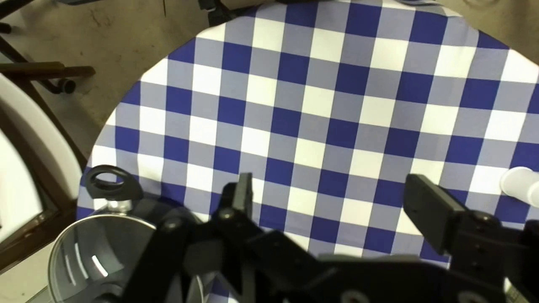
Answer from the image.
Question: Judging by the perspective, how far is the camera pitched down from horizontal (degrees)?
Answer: 73

